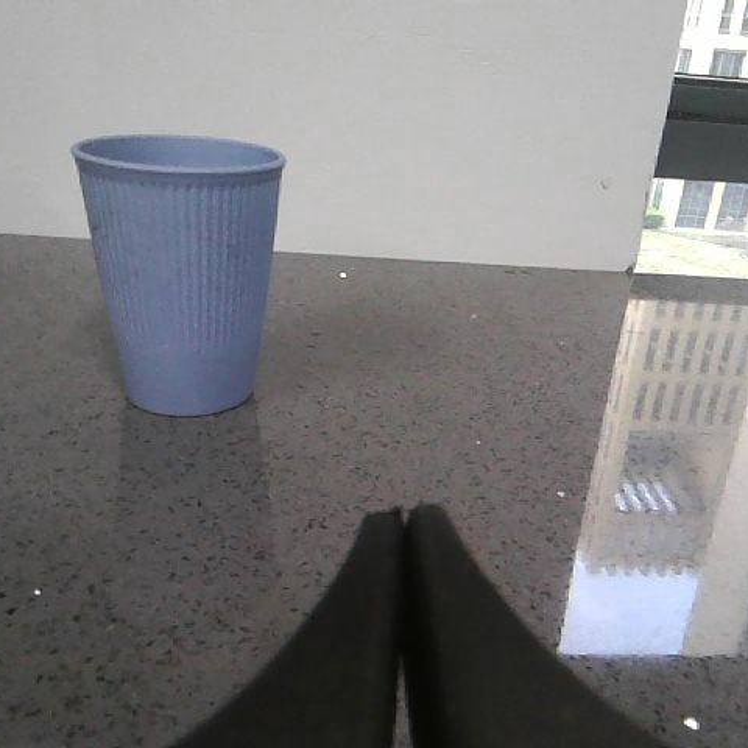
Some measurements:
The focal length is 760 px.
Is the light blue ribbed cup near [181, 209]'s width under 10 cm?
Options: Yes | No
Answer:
Yes
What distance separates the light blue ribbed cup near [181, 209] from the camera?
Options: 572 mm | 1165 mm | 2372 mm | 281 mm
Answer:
281 mm
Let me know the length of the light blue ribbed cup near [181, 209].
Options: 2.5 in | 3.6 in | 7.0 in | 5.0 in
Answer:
5.0 in
